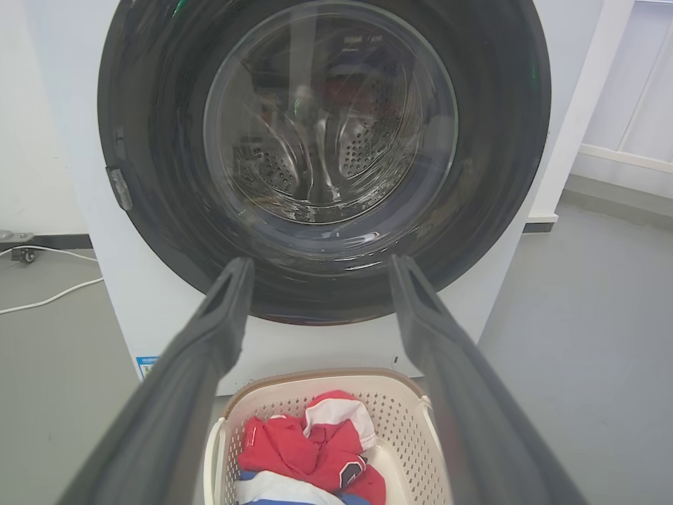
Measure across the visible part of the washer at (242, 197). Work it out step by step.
Actual size ≈ 54.0 cm
Edge pixels: (78, 197), (527, 197)
Size in the image = 527 − 78 = 449 px
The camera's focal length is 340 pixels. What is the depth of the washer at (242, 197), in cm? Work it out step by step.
Distance from the camera = focal length × actual size / size in the image = 340 × 54.0 / 449 = 40.9 cm
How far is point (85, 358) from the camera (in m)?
0.71
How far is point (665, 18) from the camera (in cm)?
125.9
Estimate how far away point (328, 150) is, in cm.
45.4
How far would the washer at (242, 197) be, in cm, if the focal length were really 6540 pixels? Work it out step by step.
Distance from the camera = focal length × actual size / size in the image = 6540 × 54.0 / 449 = 786.5 cm
